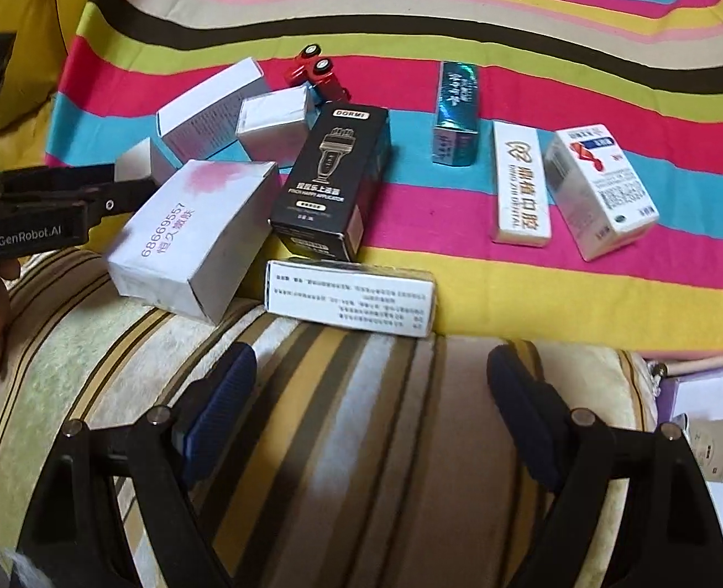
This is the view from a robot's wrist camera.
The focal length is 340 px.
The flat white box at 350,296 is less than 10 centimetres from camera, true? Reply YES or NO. NO
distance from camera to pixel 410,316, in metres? Estimated at 0.137 metres.
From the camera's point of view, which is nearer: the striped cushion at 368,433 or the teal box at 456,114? The striped cushion, by the look of it.
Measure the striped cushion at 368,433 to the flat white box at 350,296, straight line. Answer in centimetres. They're about 5.7 centimetres apart.
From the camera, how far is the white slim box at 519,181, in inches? Its depth is about 6.6 inches.
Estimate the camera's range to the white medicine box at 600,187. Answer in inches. That's 5.4 inches.
